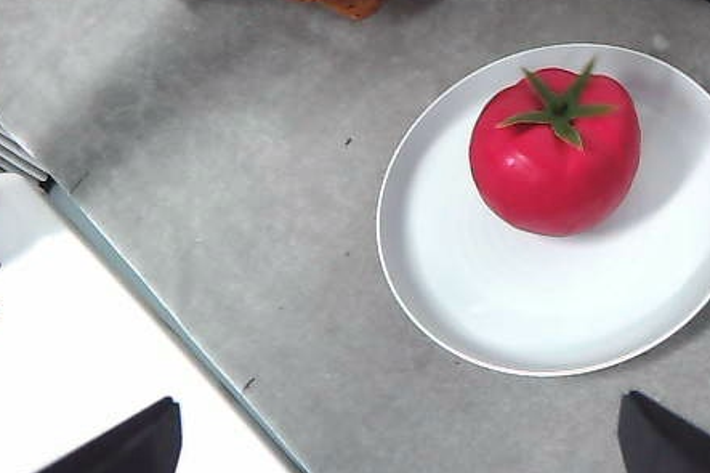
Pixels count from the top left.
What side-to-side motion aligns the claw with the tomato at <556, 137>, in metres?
0.068 m to the right
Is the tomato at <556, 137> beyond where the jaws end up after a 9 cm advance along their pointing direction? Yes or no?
yes
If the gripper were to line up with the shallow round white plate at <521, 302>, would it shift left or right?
right
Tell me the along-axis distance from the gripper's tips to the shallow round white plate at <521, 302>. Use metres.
about 0.226 m
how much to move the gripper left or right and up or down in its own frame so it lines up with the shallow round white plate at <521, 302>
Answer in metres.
0.061 m to the right and 0.088 m down
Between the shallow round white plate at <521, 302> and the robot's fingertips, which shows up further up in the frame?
the shallow round white plate at <521, 302>
